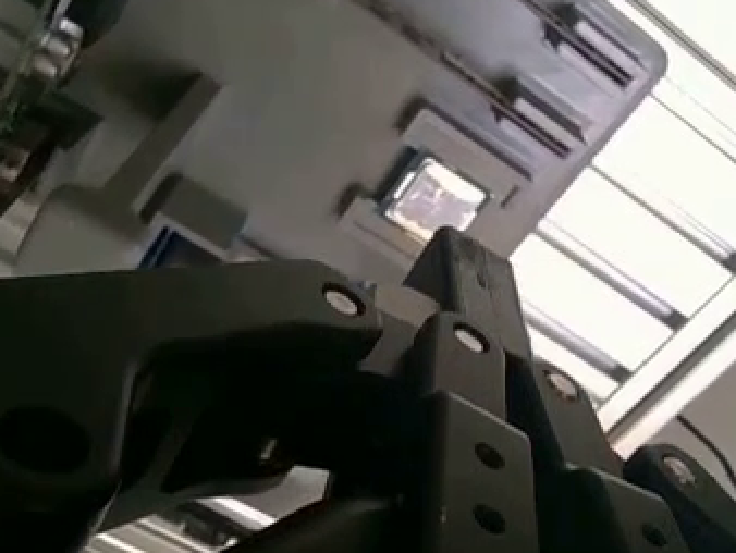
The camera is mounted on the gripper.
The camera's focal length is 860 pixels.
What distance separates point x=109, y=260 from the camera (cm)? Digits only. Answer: 24.3
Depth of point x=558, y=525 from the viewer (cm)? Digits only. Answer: 9.6
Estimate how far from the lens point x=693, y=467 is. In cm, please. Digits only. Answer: 11.6
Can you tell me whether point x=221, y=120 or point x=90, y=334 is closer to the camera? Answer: point x=90, y=334
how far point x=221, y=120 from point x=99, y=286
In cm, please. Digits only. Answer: 28.1
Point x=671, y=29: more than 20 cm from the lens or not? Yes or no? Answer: yes
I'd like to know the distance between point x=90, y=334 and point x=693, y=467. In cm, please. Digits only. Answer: 8.1
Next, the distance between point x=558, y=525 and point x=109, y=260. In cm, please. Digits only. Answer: 17.7
